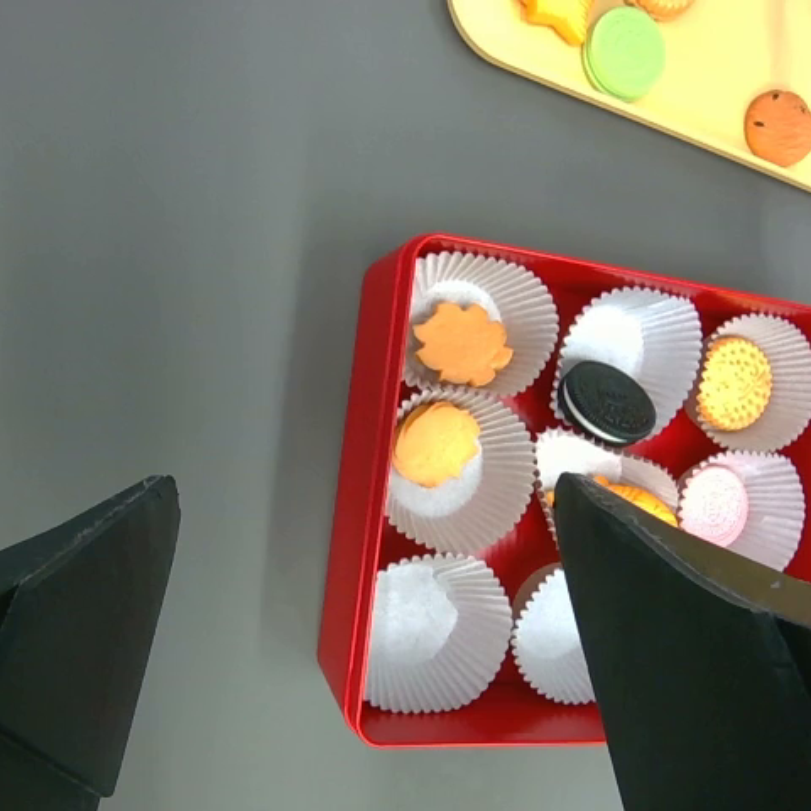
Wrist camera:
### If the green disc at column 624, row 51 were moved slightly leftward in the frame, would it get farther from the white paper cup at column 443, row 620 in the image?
no

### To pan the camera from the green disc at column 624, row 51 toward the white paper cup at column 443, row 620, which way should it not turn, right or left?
right

